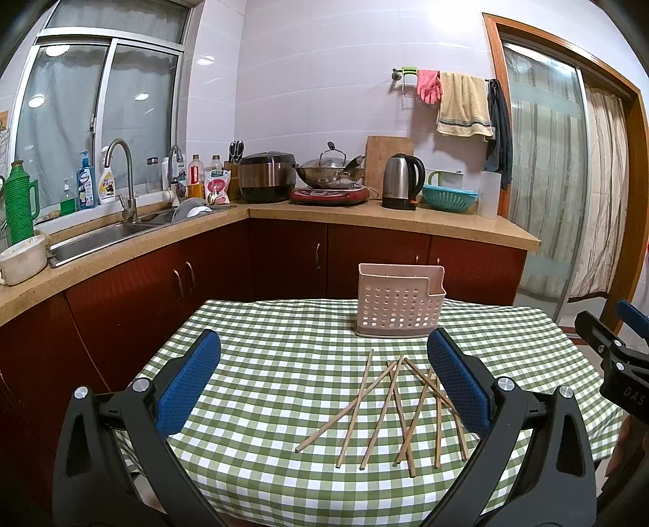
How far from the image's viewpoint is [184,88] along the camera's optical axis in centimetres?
108.0

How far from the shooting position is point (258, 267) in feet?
3.568

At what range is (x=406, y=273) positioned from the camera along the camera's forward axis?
52.2 centimetres

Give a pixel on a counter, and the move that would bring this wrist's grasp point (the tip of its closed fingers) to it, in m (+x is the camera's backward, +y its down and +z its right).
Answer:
(365,221), offset (-0.702, -0.171, 0.139)

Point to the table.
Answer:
(252, 349)

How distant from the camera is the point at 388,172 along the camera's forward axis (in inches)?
38.32

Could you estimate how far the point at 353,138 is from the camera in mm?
1290

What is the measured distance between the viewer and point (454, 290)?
0.801 meters

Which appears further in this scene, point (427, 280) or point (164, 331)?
point (164, 331)

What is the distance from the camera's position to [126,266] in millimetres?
517

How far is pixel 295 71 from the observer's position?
125.1 cm

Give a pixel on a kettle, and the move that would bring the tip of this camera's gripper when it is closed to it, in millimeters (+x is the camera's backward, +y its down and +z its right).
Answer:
[402, 181], offset (-814, -363, 314)

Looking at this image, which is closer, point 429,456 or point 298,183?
point 429,456

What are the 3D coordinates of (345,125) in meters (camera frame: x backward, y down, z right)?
(-1.277, -0.780, 0.120)

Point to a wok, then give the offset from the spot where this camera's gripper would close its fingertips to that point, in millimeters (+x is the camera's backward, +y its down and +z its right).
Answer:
(329, 168), offset (-867, -424, 19)

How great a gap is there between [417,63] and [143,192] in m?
1.696

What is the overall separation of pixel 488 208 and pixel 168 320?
1.343 m

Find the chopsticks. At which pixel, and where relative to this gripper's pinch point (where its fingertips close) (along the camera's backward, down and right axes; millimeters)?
(384, 409), offset (-196, 191, 92)

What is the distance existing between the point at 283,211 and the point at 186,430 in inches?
31.94

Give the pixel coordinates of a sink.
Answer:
(102, 239)

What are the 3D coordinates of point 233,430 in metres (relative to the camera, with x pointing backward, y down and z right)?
(-0.283, 0.244, -0.131)

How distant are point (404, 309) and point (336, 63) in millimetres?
1453

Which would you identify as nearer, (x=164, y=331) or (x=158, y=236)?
(x=158, y=236)
